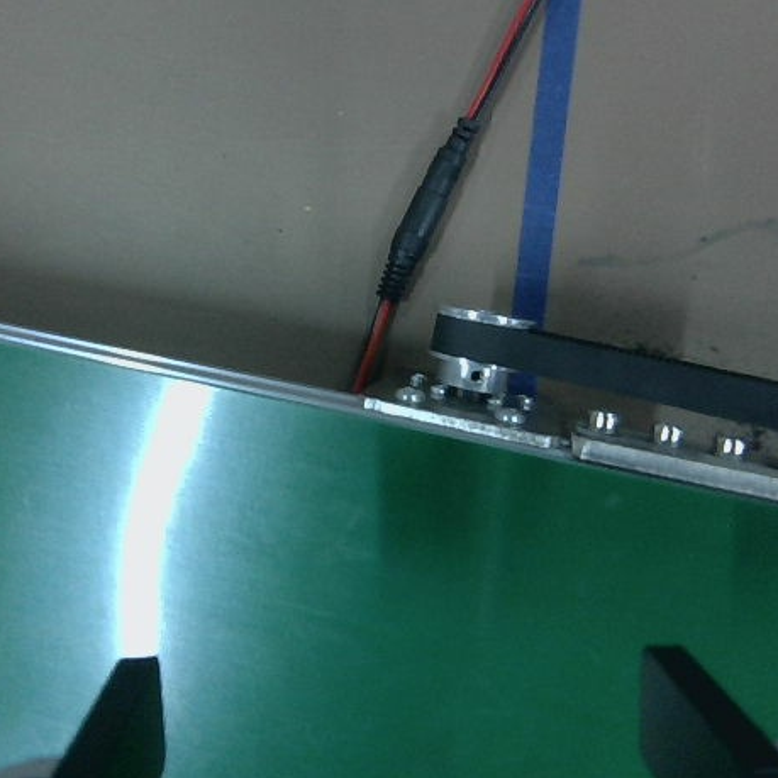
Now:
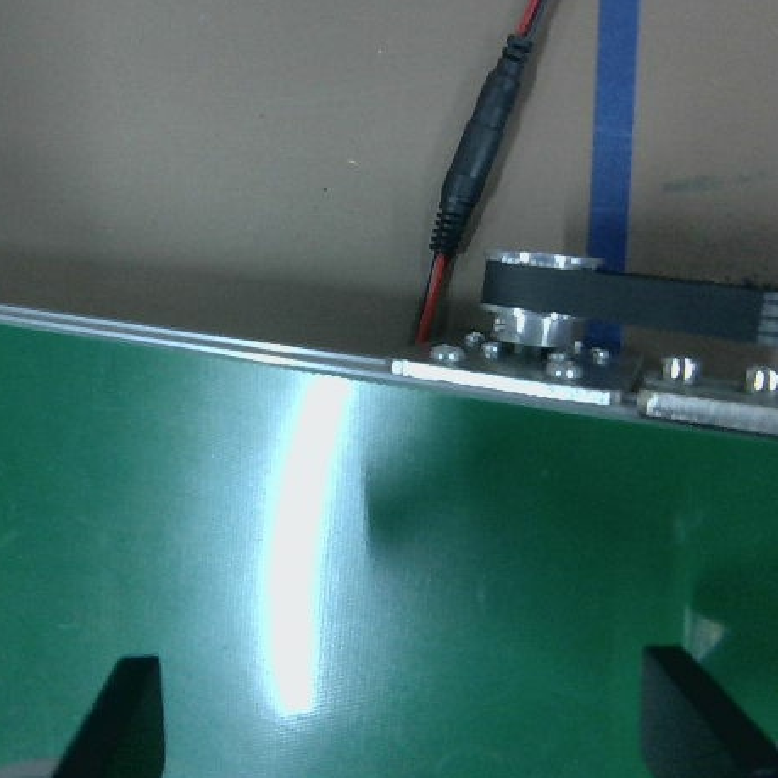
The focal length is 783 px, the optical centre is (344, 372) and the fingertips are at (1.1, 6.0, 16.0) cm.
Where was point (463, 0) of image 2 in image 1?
[420, 80]
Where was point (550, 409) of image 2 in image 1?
[501, 448]
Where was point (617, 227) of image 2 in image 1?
[538, 291]
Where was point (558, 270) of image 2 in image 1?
[501, 328]
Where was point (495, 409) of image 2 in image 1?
[455, 445]
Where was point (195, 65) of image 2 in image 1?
[160, 99]
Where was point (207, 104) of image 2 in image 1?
[169, 137]
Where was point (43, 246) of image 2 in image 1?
out of view
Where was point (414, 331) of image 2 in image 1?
[355, 367]
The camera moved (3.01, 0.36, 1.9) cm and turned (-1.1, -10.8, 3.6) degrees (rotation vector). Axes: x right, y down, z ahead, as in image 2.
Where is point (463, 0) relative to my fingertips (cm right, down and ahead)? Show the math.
Match in image 1: (420, 80)
Lens distortion: small
Corrected for the turn = (420, 80) rotated by (1.1, 10.8, -3.6) degrees = (555, 43)
Parallax in x = 555 - 463 = 92 px
Pixels from centre = 555 - 344 = 211 px
Depth = (focal length · move right - pixels from centre · move ahead) / parallax = (783 · 3.01 - 211 · 1.9) / 92 = (2356.83 - 400.9) / 92 = 1955.93 / 92 = 21.3 cm
Right of the camera = (x - centre x) · depth / focal length = (463 - 344) · 21.3 / 783 = 3.2 cm
Down from the camera = (y - centre y) · depth / focal length = (0 - 372) · 21.3 / 783 = -10.1 cm
From the fingertips = (right, down, depth) - fingertips = (3.2, -10.1, 21.3) - (1.1, 6.0, 16.0) = (2.1, -16.1, 5.3) cm
Between the fingers? no
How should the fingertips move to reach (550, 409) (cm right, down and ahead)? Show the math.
Match in image 1: (501, 448)
Lens distortion: small
Corrected for the turn = (501, 448) rotated by (1.1, 10.8, -3.6) degrees = (666, 421)
Parallax in x = 666 - 550 = 116 px
Pixels from centre = 666 - 344 = 322 px
Depth = (focal length · move right - pixels from centre · move ahead) / parallax = (783 · 3.01 - 322 · 1.9) / 116 = (2356.83 - 611.8) / 116 = 1745.03 / 116 = 15.0 cm
Right of the camera = (x - centre x) · depth / focal length = (550 - 344) · 15.0 / 783 = 3.9 cm
Down from the camera = (y - centre y) · depth / focal length = (409 - 372) · 15.0 / 783 = 0.7 cm
From the fingertips = (right, down, depth) - fingertips = (3.9, 0.7, 15.0) - (1.1, 6.0, 16.0) = (2.8, -5.3, -1.0) cm
Between the fingers? no
